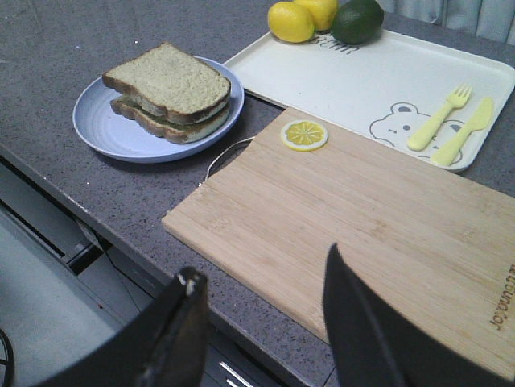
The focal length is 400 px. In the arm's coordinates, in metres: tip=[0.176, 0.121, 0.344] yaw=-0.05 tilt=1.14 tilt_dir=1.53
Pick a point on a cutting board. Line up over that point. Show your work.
Cutting board: at (362, 218)
Where the gripper would land: below the image
Gap right in the image ≈ 0.097 m
Gap up in the image ≈ 0.200 m
Image right, in the arm's axes = (cos(yaw), sin(yaw)) = (cos(-0.05), sin(-0.05)) = (0.999, -0.050)
Image up, in the arm's axes = (-sin(yaw), cos(yaw)) = (0.050, 0.999)
Move = gap right × image right + gap up × image up = 0.097 × (0.999, -0.050) + 0.200 × (0.050, 0.999) = (0.107, 0.195) m
New position = tip + move = (0.176, 0.121) + (0.107, 0.195) = (0.283, 0.316) m
Distance to move = √(0.107² + 0.195²) = 0.222 m
Lined up to begin with (within 0.02 m)? 0.222 ≥ 0.02, so no
